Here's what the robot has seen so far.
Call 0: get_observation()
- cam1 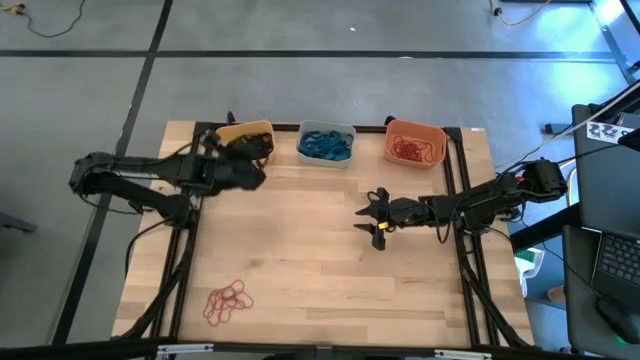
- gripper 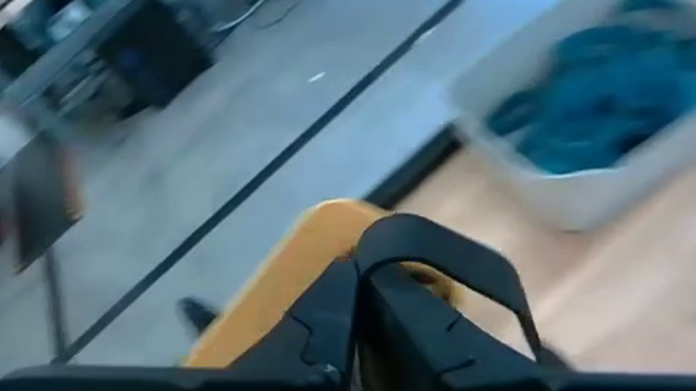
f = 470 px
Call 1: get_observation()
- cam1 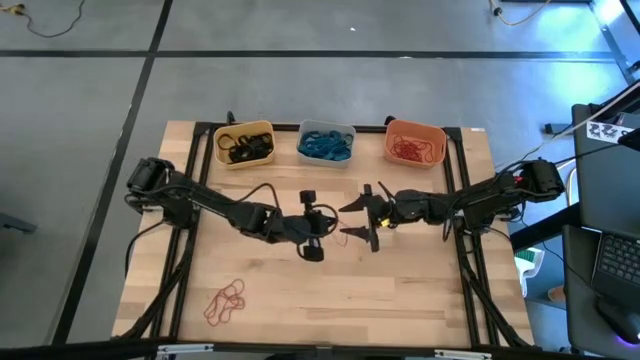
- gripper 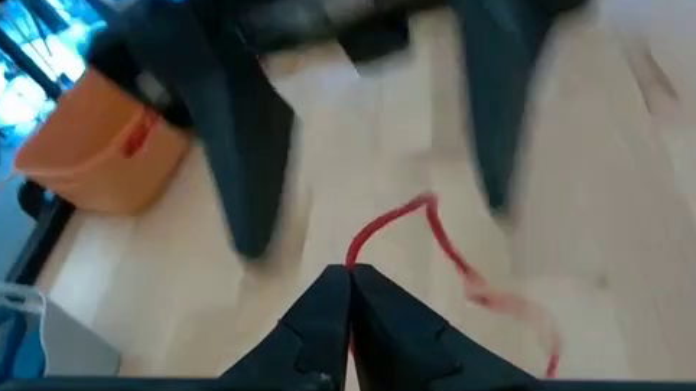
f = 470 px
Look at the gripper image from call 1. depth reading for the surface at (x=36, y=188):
1.6 feet.
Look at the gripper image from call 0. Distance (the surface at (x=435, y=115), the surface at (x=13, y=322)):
6.8 feet.
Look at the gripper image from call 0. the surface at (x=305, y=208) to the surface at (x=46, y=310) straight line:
4.3 feet.
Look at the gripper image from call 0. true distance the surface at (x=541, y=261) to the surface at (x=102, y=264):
6.8 feet.
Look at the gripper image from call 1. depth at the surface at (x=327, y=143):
1.3 feet.
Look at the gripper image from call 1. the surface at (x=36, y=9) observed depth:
10.2 feet.
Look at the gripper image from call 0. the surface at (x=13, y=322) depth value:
6.6 feet.
